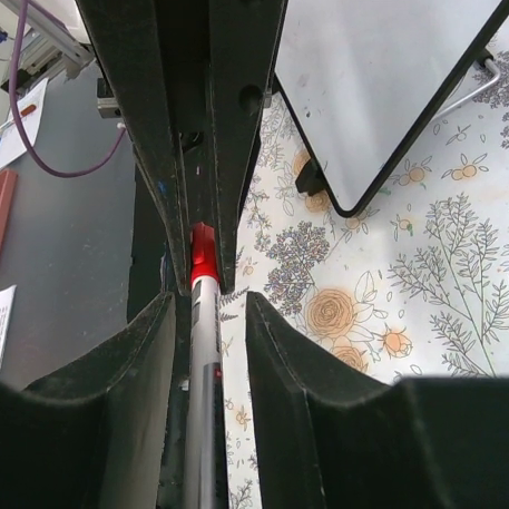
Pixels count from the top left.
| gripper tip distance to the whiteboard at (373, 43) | 249 millimetres |
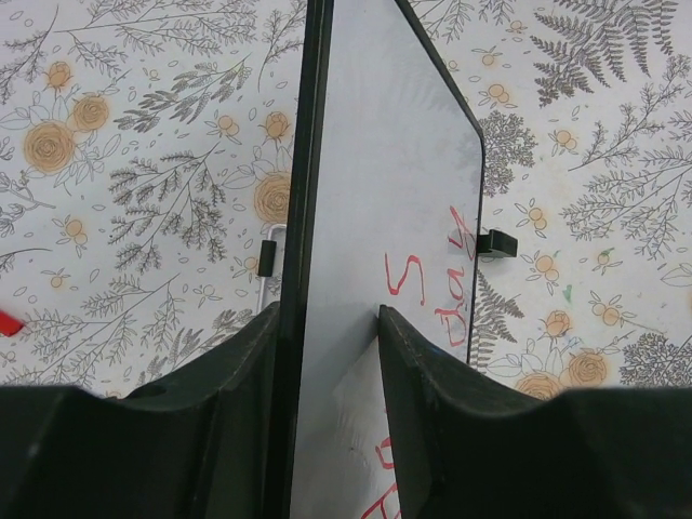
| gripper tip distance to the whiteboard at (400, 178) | 61 millimetres |
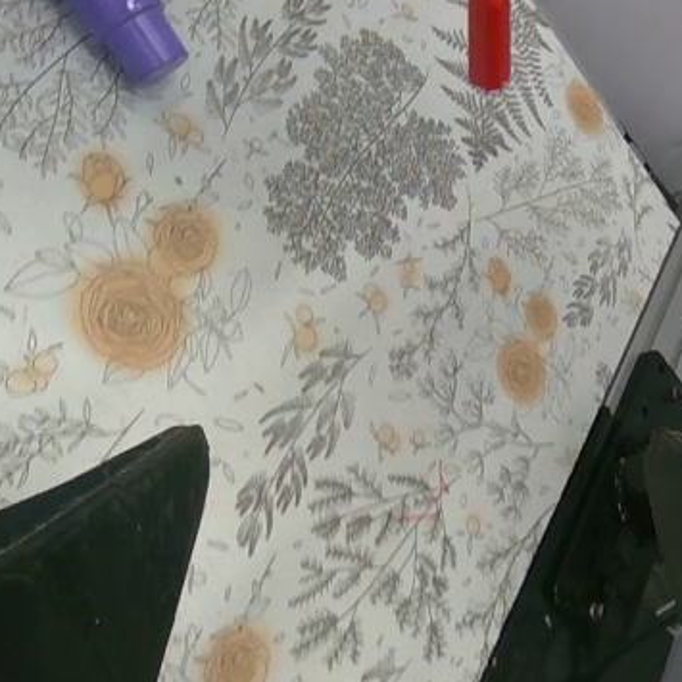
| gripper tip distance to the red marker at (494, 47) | 116 millimetres |
